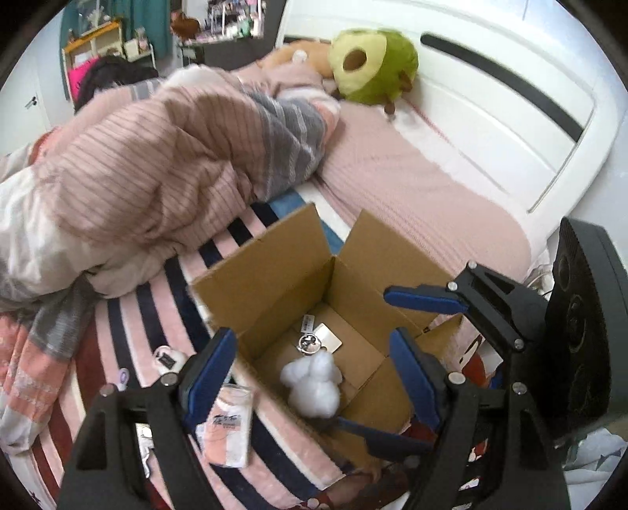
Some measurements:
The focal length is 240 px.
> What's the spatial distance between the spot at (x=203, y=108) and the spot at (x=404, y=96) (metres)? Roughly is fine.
0.62
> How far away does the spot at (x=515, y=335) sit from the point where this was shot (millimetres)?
103
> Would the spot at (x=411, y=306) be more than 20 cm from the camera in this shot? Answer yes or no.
No
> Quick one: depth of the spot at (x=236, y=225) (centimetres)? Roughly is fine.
43
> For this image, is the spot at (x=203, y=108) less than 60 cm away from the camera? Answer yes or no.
Yes
